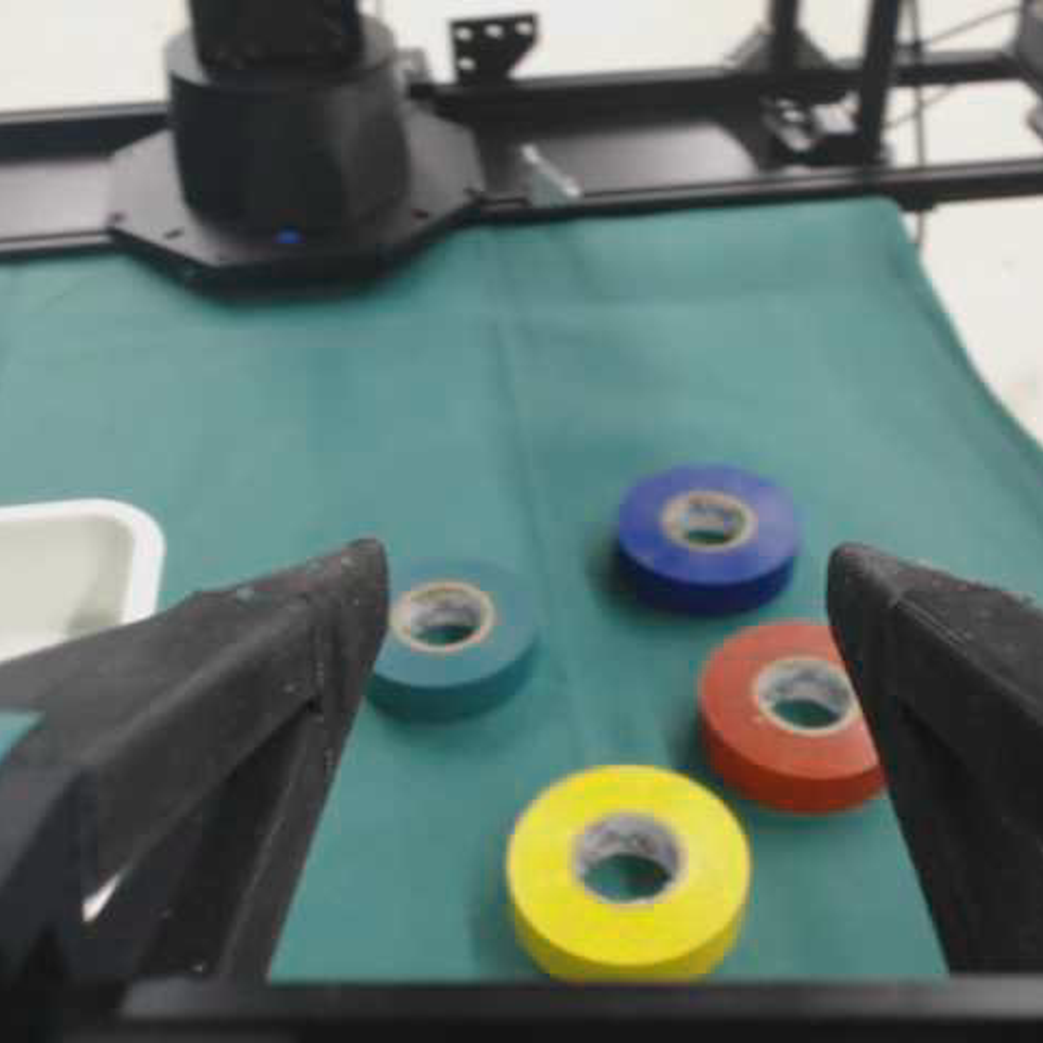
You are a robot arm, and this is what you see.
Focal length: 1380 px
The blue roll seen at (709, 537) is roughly 2.9 in across.
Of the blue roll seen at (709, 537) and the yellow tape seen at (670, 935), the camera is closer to the yellow tape.
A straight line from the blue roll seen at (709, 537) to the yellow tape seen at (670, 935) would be 8.2 in long.
